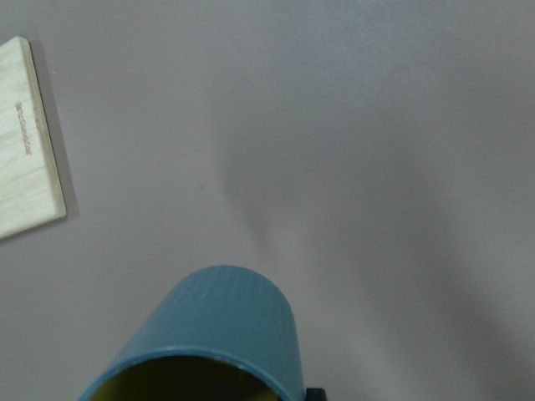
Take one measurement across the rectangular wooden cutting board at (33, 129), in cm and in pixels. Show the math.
Real span: about 21.5 cm
Opposite edges: (33, 63), (33, 226)
Apparent span = 226 - 63 = 163 px
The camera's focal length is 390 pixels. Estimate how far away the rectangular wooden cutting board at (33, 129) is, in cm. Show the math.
Distance = focal length * real span / apparent span = 390 * 21.5 / 163 = 51.4 cm
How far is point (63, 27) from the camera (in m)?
0.493
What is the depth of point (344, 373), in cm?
37.4
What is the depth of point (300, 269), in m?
0.387
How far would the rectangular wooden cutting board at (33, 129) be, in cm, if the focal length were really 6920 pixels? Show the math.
Distance = focal length * real span / apparent span = 6920 * 21.5 / 163 = 912.8 cm
